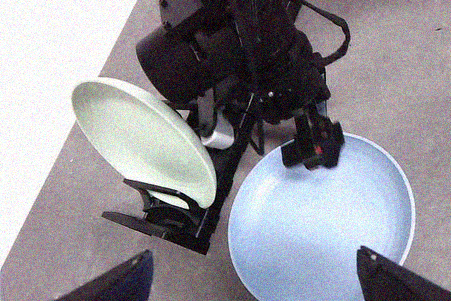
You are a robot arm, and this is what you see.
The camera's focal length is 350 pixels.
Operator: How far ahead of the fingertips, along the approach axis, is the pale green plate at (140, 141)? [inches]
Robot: 12.5in
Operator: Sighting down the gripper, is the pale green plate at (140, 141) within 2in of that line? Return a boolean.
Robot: false
